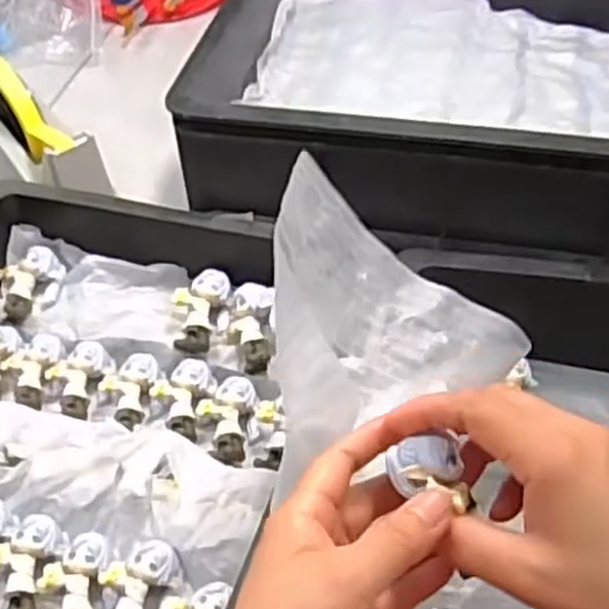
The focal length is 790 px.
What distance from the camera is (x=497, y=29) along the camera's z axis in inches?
33.05

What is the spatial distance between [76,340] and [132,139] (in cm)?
31.5

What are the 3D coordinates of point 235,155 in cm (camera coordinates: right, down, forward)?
(-5.7, -12.1, 67.9)

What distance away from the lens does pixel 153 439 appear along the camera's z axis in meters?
0.496

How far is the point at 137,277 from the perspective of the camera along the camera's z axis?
0.593 meters

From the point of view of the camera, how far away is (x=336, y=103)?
78.2 cm

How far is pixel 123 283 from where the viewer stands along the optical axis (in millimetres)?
593

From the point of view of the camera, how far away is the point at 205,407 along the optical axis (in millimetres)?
525

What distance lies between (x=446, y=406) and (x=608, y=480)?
66 millimetres

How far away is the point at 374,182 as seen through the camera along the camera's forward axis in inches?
25.44

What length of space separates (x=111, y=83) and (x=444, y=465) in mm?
708

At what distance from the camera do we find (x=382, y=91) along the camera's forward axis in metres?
0.788

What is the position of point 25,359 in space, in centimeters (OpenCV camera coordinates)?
(-19.8, 4.2, 56.0)

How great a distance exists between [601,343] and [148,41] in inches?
24.39

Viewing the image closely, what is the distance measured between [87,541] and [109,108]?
21.55 inches

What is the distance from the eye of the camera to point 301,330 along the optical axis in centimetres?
35.4

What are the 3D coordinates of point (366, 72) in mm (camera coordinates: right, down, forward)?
(62, -225, 807)
